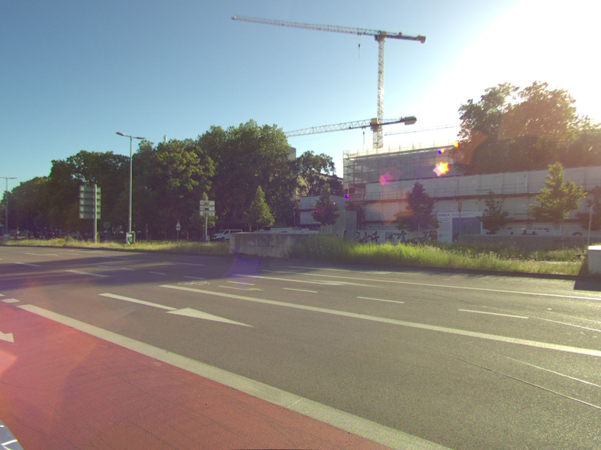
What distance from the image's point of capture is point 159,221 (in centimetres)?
6232

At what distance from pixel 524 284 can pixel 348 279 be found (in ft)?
13.7

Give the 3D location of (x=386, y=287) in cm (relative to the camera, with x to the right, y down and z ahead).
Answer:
(206, 146, 923)

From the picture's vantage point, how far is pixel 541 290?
845cm

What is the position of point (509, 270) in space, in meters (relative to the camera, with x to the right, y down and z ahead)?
(6.09, 1.31, 11.38)

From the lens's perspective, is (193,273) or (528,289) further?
(193,273)

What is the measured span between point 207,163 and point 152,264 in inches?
2113

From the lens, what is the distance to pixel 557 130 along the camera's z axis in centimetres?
4813

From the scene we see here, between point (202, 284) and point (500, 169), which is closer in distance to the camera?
point (202, 284)

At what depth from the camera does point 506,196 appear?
1768 inches

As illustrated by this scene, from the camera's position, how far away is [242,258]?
17.7 metres

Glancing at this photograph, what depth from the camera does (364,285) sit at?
370 inches

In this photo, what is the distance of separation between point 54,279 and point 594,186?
4808 cm

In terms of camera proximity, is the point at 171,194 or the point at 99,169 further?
the point at 99,169

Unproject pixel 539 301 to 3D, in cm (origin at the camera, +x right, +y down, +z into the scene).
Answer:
(450, 141, 740)

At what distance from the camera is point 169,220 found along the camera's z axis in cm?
6372

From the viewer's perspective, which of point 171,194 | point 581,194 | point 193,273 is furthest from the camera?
point 171,194

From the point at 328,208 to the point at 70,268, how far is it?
79.3 ft

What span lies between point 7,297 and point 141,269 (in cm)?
605

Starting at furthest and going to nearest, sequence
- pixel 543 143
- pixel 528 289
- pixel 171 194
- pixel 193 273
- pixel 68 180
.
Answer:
pixel 68 180 → pixel 171 194 → pixel 543 143 → pixel 193 273 → pixel 528 289

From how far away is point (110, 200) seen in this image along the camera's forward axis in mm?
75414

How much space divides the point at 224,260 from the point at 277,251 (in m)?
2.71

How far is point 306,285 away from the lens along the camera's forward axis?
9.54 meters
